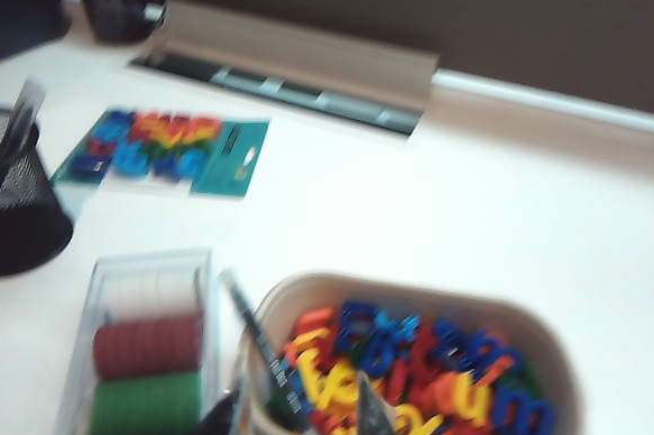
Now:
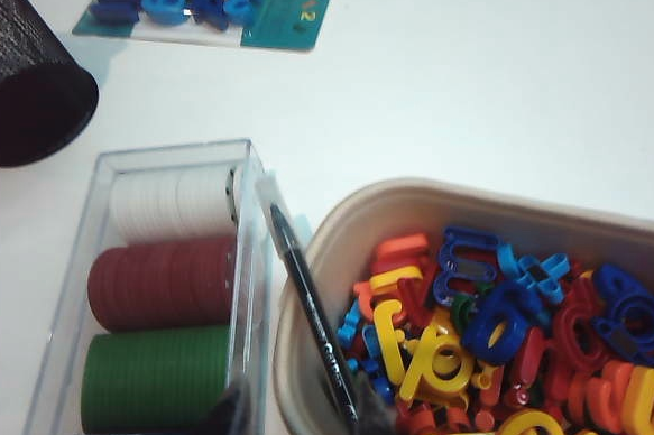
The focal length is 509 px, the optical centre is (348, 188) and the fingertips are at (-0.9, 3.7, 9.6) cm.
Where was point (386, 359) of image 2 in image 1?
[306, 389]
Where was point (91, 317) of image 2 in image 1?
[93, 371]
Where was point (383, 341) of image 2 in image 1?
[304, 378]
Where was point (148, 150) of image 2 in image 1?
[135, 257]
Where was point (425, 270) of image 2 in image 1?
[331, 330]
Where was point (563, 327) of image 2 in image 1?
[416, 354]
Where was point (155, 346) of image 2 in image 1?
[147, 386]
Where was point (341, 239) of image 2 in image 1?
[275, 311]
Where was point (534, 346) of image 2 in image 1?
[400, 369]
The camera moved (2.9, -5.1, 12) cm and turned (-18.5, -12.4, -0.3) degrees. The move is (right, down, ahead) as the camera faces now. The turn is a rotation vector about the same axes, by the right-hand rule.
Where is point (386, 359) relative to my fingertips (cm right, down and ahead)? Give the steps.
In image 1: (306, 389)
Lens distortion: small
Corrected for the turn = (306, 389) rotated by (18.5, 12.4, 0.3) degrees = (416, 215)
Parallax in y = 215 - 359 = -144 px
Pixels from centre = 215 - 188 = 27 px
Depth = (focal length · move down - pixels from centre · move ahead) / parallax = (509 · (-5.1) - 27 · 12) / (-144) = (-2595.9 - 324) / (-144) = -2919.9 / (-144) = 20.3 cm
Right of the camera = (x - centre x) · depth / focal length = (386 - 348) · 20.3 / 509 = 1.5 cm
Down from the camera = (y - centre y) · depth / focal length = (359 - 188) · 20.3 / 509 = 6.8 cm
From the fingertips = (right, down, depth) - fingertips = (1.5, 6.8, 20.3) - (-0.9, 3.7, 9.6) = (2.4, 3.1, 10.7) cm
Between the fingers? no
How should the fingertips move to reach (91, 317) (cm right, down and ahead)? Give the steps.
In image 1: (93, 371)
Lens distortion: small
Corrected for the turn = (93, 371) rotated by (18.5, 12.4, 0.3) degrees = (229, 191)
Parallax in x = 229 - 91 = 138 px
Pixels from centre = 229 - 348 = -119 px
Depth = (focal length · move right - pixels from centre · move ahead) / parallax = (509 · 2.9 - (-119) · 12) / 138 = (1476.1 - (-1428)) / 138 = 2904.1 / 138 = 21.0 cm
Right of the camera = (x - centre x) · depth / focal length = (91 - 348) · 21.0 / 509 = -10.6 cm
Down from the camera = (y - centre y) · depth / focal length = (317 - 188) · 21.0 / 509 = 5.3 cm
From the fingertips = (right, down, depth) - fingertips = (-10.6, 5.3, 21.0) - (-0.9, 3.7, 9.6) = (-9.7, 1.6, 11.4) cm
Between the fingers? no
